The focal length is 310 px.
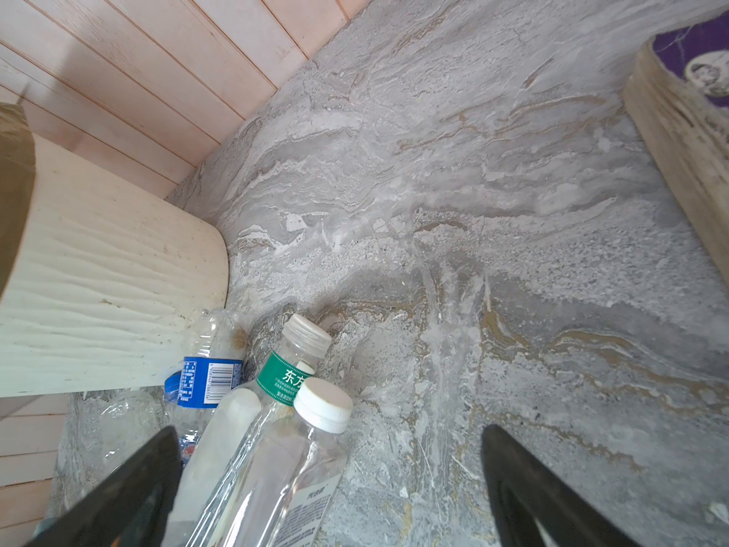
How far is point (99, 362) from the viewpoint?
0.879 feet

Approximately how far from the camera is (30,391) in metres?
0.251

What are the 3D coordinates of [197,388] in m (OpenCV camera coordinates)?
(-0.154, 0.099, 0.265)

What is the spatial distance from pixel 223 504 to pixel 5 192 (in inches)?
10.54

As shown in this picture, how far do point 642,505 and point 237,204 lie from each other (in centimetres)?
43.4

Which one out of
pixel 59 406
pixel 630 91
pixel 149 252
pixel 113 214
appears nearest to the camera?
pixel 630 91

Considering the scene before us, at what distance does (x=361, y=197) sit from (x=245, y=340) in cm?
18.3

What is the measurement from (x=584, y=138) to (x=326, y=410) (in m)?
0.228

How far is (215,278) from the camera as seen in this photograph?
0.352 m

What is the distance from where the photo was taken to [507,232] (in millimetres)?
215

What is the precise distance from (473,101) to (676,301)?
0.176 metres

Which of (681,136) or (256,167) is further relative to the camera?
(256,167)

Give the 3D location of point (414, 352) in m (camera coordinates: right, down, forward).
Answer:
(0.034, 0.053, 0.228)

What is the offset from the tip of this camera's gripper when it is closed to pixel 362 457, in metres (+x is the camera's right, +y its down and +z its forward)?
(0.010, 0.078, 0.134)

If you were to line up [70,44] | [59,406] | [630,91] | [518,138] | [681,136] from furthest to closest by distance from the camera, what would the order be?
[59,406] > [70,44] > [518,138] > [630,91] > [681,136]

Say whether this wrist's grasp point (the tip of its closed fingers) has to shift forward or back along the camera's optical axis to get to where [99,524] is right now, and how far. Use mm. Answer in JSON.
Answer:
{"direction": "back", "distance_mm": 37}

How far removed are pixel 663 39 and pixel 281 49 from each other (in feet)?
1.343

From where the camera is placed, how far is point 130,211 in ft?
0.936

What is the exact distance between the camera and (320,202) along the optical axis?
317 millimetres

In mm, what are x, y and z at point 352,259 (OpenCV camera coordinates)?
(-13, -12, 277)

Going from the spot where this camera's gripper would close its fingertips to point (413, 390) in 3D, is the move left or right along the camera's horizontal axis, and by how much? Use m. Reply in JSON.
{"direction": "right", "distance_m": 0.045}

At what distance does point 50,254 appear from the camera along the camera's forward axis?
0.215 meters

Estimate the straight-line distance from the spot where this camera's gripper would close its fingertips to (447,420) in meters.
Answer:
0.135

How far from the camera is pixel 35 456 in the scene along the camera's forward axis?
575 mm

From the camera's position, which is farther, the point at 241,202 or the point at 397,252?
the point at 241,202

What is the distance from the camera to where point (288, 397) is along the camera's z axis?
23.0 centimetres
